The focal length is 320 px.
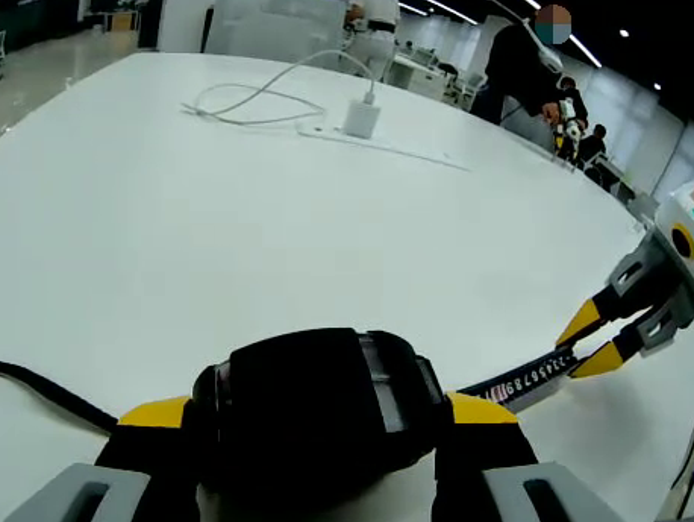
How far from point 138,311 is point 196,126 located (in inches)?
10.93

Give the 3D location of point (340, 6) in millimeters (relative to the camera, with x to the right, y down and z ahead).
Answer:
(-7, -853, 834)

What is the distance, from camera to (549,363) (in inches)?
7.65

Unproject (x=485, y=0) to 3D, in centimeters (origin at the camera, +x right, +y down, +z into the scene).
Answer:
(264.7, -468.2, 400.1)

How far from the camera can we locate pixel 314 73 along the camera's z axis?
0.775 metres

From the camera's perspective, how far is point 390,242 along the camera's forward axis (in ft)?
0.913

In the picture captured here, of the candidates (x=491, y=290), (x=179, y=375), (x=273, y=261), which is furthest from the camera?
(x=491, y=290)

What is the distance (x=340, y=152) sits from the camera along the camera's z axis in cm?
39.2

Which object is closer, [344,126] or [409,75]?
[344,126]

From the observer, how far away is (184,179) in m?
0.257

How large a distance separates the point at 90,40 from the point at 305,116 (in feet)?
17.926

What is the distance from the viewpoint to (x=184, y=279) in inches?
7.23

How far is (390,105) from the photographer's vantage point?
701 mm

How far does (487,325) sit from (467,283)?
46 mm

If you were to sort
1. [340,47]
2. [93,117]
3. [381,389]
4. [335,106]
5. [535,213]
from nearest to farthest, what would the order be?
[381,389] < [93,117] < [535,213] < [335,106] < [340,47]

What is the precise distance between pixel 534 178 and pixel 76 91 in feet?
3.267

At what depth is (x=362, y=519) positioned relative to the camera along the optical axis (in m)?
0.115

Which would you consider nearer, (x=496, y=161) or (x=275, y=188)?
(x=275, y=188)

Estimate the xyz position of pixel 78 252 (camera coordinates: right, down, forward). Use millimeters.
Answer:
(-185, -4, 165)

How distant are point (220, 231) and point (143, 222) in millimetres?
62

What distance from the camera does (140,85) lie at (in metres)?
0.422

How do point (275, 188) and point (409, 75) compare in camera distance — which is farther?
point (409, 75)

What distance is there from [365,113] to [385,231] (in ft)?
0.720
